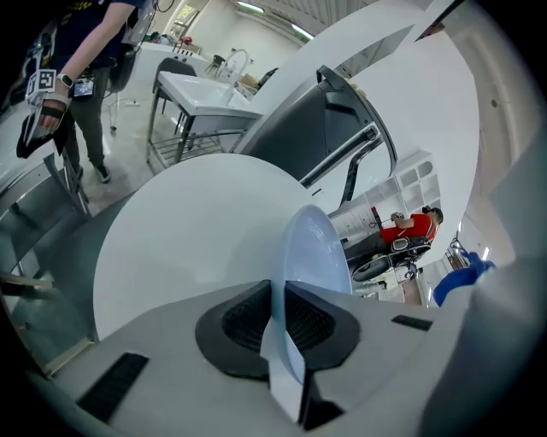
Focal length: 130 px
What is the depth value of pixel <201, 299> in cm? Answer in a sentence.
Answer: In this image, the depth of pixel <201, 299> is roughly 7.1 cm.
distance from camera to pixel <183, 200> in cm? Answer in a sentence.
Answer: The picture puts pixel <183, 200> at a depth of 12.9 cm.
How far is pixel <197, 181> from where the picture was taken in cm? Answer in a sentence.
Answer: Pixel <197, 181> lies at roughly 14.6 cm from the camera.
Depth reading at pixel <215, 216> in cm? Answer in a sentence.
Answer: The distance between the camera and pixel <215, 216> comes out to 15.3 cm.
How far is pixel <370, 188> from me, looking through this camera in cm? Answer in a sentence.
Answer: The estimated depth of pixel <370, 188> from the camera is 68.5 cm.
